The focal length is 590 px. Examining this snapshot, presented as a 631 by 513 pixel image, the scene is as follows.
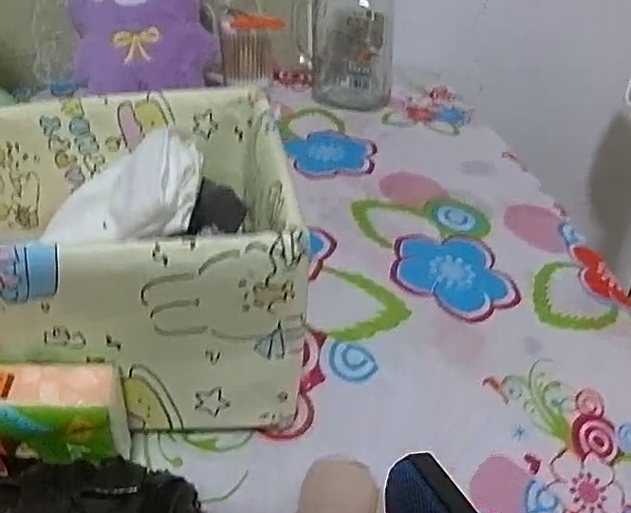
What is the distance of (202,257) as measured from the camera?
0.183 meters

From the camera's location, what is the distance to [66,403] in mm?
180

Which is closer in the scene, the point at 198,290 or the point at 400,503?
the point at 400,503

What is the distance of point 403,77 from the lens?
0.662 metres

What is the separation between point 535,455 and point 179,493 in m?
0.159

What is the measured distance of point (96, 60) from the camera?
0.503 metres

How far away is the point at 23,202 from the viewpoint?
30.9 centimetres

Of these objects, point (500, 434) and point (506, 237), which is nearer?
point (500, 434)

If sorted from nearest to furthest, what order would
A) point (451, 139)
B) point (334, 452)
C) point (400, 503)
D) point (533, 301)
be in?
point (400, 503)
point (334, 452)
point (533, 301)
point (451, 139)

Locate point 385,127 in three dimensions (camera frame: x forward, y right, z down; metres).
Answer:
(0.531, 0.068, -0.117)

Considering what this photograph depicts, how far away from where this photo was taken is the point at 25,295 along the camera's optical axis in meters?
0.178

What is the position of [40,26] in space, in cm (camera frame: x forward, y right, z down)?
(58.9, -30.4, -27.7)

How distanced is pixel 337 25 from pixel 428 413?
386mm

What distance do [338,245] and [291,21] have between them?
385mm

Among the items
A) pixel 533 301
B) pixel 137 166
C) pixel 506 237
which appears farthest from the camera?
pixel 506 237

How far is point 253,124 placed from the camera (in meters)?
0.296

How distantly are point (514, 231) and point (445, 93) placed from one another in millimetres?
281

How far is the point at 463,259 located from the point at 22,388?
27.0 centimetres

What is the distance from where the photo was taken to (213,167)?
321 mm

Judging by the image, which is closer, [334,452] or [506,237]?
[334,452]

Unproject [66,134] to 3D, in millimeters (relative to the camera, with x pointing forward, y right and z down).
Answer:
(295, -133, -69)

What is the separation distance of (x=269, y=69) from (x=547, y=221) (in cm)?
33.3

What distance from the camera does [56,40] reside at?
60.2 cm
